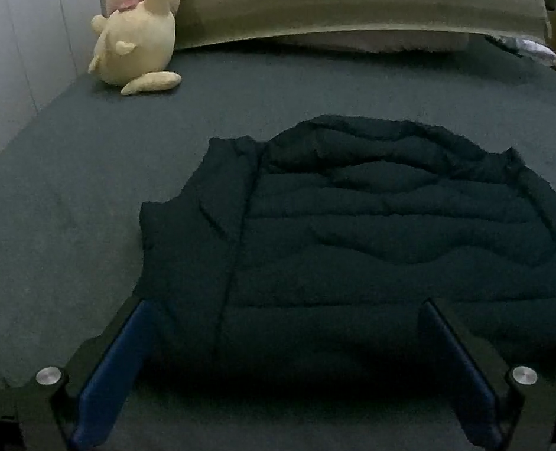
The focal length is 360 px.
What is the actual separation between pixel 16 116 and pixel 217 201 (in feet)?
4.608

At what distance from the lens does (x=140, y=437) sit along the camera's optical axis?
0.221 meters

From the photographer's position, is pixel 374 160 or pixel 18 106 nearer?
pixel 374 160

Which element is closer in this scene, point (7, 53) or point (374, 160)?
point (374, 160)

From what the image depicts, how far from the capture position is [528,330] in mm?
229

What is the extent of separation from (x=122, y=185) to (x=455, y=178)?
404 millimetres

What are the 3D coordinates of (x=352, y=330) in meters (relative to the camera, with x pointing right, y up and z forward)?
(0.052, -0.076, 0.247)

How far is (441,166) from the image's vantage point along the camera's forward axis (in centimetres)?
39.0

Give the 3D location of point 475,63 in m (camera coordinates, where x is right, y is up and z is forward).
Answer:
(0.541, 0.433, 0.807)

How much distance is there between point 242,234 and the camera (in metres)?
0.328

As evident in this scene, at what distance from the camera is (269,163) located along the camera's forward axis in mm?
416

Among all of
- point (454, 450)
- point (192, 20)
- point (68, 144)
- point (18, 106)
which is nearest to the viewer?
point (454, 450)

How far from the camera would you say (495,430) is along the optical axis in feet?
0.206

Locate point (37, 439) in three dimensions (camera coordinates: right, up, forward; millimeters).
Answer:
(-51, -46, 54)

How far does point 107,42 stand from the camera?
59.5 cm

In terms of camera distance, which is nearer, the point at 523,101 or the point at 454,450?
the point at 454,450

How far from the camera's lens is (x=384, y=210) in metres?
0.337

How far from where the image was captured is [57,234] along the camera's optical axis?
13.78 inches

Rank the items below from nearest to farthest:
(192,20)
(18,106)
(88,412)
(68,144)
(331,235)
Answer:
(88,412), (331,235), (68,144), (192,20), (18,106)

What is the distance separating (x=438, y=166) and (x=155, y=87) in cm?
51.3

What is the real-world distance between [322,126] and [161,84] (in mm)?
369

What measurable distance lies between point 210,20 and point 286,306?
2.538ft

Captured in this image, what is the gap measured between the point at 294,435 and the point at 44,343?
0.715ft
